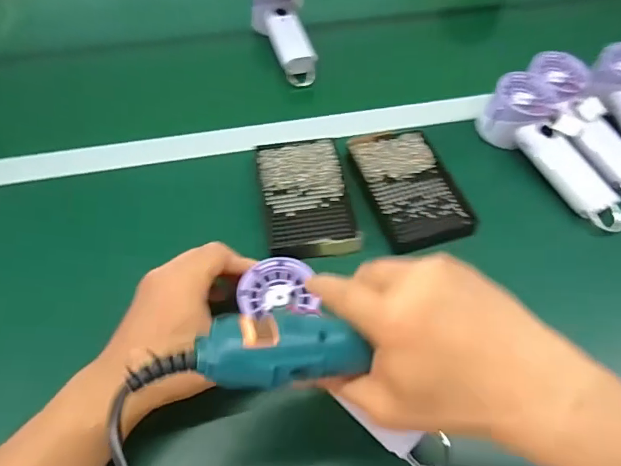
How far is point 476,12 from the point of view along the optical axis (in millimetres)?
1390

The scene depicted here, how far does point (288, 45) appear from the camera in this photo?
600mm

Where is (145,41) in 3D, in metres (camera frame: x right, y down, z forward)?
(-0.385, -0.446, 1.074)

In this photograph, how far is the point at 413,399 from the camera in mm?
231

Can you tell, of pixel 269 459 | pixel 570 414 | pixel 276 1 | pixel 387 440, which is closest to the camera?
pixel 570 414

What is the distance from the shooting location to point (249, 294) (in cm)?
36.7

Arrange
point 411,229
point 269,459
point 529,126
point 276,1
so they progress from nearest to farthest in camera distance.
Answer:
point 269,459, point 411,229, point 529,126, point 276,1

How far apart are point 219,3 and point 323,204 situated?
2.717 feet

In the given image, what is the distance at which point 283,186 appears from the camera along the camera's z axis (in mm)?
481

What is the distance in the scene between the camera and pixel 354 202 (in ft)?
1.544

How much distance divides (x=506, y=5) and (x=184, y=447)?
147.6 centimetres

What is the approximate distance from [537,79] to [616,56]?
0.390 ft

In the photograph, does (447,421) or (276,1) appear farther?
(276,1)

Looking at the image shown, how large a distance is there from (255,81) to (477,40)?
2.409 ft

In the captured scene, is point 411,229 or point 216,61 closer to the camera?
point 411,229

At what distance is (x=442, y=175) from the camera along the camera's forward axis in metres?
0.502

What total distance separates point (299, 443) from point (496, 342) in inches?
9.90

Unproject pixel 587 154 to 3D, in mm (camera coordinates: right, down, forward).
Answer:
(303, -86, 504)

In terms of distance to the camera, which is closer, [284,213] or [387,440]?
[387,440]

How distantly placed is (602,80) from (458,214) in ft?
0.901

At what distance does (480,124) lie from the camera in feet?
1.815

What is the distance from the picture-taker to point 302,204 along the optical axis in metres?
0.469

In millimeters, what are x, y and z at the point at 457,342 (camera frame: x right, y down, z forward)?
(71, 53, 223)
